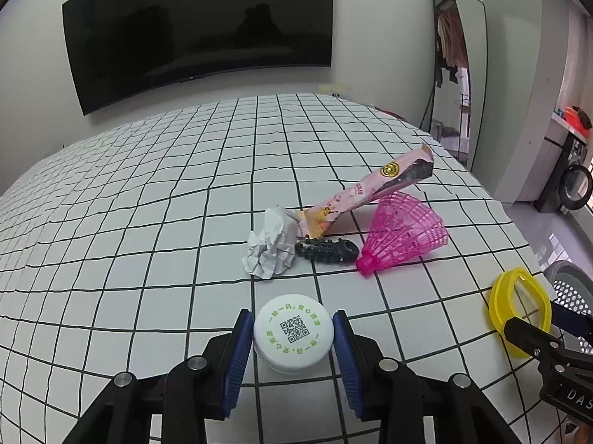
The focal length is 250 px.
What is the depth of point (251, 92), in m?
1.124
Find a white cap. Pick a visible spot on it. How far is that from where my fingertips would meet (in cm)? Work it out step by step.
Where the fingertips would meet: pixel (292, 318), depth ≈ 13.1 cm
White cap: pixel (293, 329), depth ≈ 11.4 cm
Forward = object depth − fingertip depth = 11.4 − 13.1 = -1.7 cm
Right of the fingertips ≈ 0.0 cm
Down from the fingertips ≈ 0.1 cm
Distance = √(forward² + right² + down²) = √((-1.7)² + 0.0² + 0.1²) = 1.7 cm
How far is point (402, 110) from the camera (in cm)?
125.6
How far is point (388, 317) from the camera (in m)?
0.163
